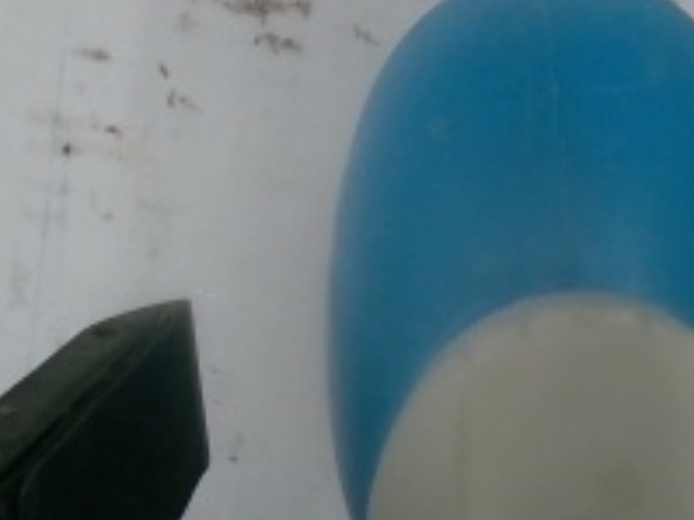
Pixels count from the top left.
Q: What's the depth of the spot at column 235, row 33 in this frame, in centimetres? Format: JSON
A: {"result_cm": 24.3}
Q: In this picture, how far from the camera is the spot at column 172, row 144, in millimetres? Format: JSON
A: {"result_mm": 252}
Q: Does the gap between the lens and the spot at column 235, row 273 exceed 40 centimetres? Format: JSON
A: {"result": false}
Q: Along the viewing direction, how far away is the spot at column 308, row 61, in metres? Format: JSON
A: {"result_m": 0.239}
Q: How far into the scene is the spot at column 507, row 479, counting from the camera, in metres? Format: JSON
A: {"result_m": 0.048}
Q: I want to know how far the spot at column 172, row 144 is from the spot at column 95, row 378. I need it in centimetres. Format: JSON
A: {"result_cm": 18.1}
